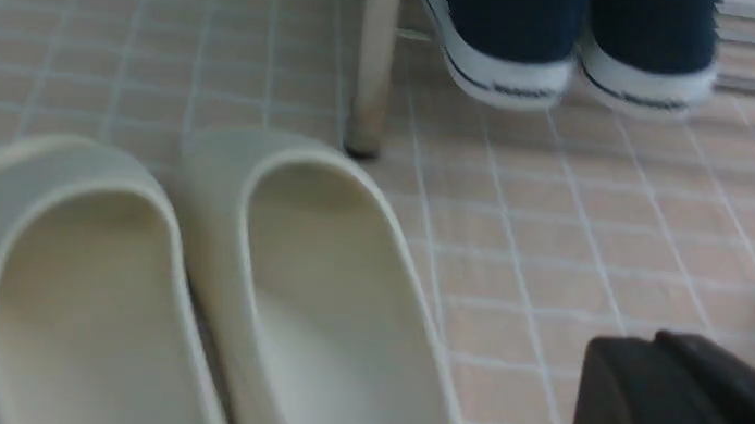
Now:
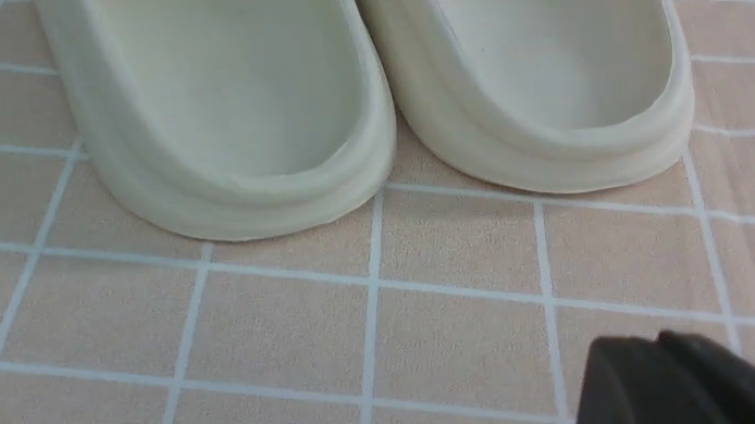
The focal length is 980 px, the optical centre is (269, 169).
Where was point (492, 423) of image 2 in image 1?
out of view
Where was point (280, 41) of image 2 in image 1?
out of view
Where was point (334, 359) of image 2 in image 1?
out of view
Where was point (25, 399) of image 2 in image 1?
out of view
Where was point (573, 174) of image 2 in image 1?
out of view
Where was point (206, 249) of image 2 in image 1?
out of view
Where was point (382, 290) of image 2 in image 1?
out of view
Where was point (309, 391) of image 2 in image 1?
out of view
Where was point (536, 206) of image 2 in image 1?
out of view
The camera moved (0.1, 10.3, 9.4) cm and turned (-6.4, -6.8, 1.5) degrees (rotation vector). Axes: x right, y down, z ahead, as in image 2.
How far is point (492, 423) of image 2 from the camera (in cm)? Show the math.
In image 1: out of view, so can't triangulate
Depth: about 24.1 cm
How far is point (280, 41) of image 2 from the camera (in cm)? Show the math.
In image 1: out of view, so can't triangulate
Depth: about 31.5 cm
